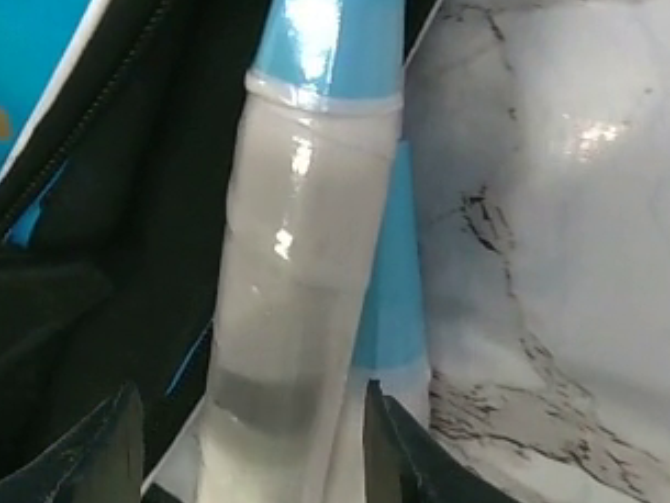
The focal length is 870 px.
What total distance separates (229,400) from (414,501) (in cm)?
6.7

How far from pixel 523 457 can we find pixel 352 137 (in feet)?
0.28

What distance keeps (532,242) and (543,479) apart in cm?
5.0

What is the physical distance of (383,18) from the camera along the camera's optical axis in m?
0.13

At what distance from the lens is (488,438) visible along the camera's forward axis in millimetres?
182

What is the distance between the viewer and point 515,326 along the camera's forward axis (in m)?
0.17

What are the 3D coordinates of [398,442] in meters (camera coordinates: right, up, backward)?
(0.009, -0.026, -0.116)

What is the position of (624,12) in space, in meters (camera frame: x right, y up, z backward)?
(0.046, 0.038, -0.142)

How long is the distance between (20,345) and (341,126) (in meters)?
0.09

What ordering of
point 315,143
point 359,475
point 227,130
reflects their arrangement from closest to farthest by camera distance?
1. point 315,143
2. point 227,130
3. point 359,475

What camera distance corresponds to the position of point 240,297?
0.15m

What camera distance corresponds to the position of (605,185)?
5.97 inches

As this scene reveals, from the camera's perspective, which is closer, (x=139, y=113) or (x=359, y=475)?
(x=139, y=113)

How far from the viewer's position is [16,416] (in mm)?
212

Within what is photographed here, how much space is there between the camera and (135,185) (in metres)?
0.17

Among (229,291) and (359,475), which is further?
(359,475)

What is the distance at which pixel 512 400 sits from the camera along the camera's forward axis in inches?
6.89

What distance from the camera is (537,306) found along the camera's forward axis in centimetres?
16.6

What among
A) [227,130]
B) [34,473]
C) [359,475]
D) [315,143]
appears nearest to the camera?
[34,473]

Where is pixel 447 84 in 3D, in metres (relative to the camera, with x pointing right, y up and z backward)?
(0.021, 0.031, -0.164)

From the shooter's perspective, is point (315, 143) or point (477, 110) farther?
point (477, 110)

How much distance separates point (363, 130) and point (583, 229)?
0.162 feet

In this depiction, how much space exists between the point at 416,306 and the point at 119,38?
7.6 centimetres
